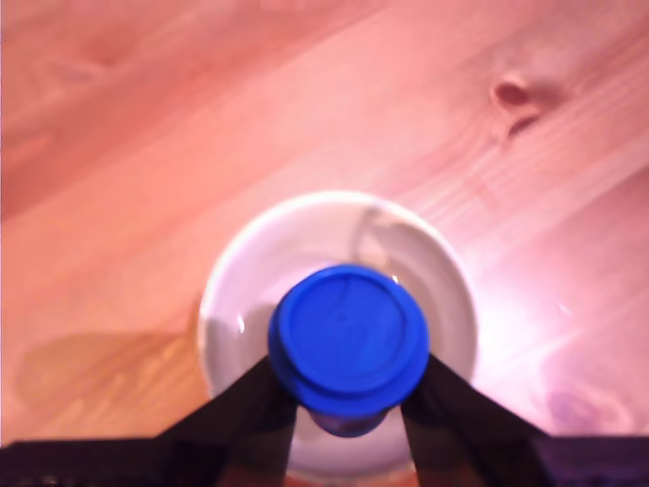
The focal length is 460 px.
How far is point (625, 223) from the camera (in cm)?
21.5
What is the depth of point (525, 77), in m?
0.232
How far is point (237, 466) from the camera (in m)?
0.081
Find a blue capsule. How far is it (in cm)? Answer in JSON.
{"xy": [349, 342], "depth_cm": 8.9}
